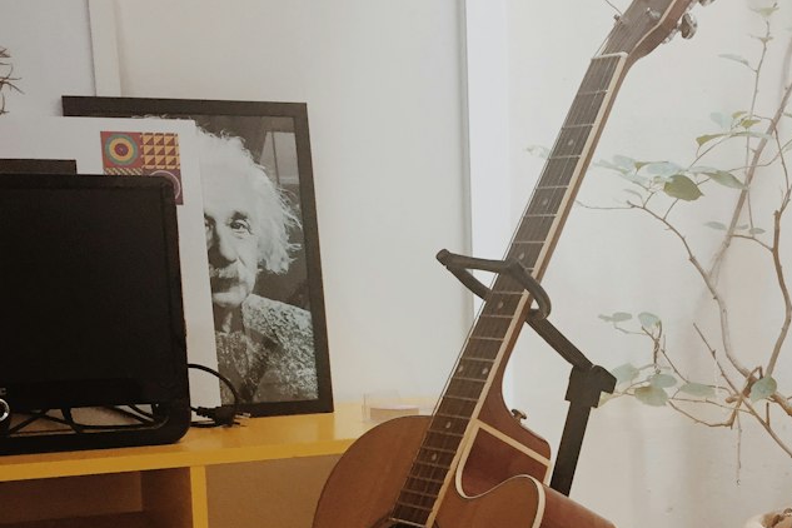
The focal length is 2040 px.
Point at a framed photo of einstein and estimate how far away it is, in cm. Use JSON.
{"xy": [253, 244], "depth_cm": 270.5}
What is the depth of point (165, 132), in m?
2.621
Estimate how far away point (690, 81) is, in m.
2.529
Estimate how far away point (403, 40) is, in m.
2.835
